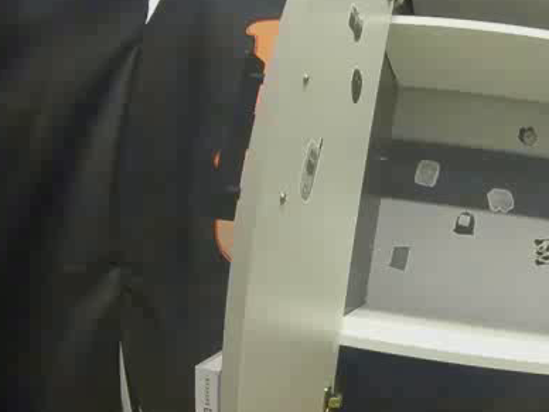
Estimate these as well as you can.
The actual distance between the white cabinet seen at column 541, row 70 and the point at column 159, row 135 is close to 879 mm.
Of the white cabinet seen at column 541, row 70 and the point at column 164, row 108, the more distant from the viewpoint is the point at column 164, row 108.
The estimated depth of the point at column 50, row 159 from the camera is 882 mm.
